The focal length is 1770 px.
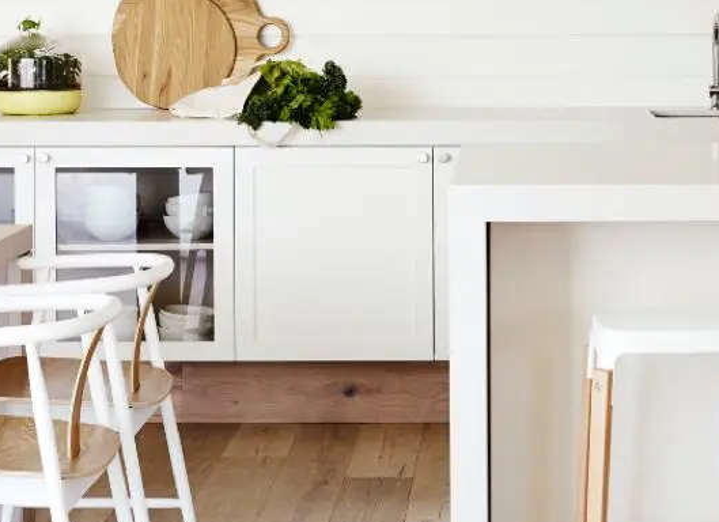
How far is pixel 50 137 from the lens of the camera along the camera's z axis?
506 cm

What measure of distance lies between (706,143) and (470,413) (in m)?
1.41

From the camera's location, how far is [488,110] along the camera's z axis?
17.5 ft

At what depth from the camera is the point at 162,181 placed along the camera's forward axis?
510 centimetres

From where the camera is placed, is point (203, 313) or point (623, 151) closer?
point (623, 151)

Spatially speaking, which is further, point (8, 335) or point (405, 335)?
point (405, 335)

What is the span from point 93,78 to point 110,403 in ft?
7.42

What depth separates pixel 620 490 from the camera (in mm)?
3520

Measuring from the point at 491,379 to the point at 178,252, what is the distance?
5.79ft

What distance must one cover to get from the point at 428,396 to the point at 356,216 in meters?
0.63

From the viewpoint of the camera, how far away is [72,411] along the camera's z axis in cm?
308

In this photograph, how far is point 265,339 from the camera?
5107 millimetres

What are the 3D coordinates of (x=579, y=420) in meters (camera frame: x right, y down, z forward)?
(0.44, 0.32, 3.53)

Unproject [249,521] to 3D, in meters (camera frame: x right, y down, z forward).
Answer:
(-0.26, 0.62, 4.24)

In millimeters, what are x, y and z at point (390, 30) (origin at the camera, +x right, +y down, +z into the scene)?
(96, -713, 5447)

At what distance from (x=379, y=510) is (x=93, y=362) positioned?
120 cm

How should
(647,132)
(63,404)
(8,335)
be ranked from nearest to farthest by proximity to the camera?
(8,335)
(63,404)
(647,132)

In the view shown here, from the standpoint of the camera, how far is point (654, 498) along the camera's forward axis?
11.5 ft

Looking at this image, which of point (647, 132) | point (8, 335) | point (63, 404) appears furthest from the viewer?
point (647, 132)

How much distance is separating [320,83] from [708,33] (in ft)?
4.12

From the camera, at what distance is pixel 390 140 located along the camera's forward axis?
5021 mm

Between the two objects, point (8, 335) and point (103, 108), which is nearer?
point (8, 335)

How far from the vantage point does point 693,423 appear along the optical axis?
3.49 metres
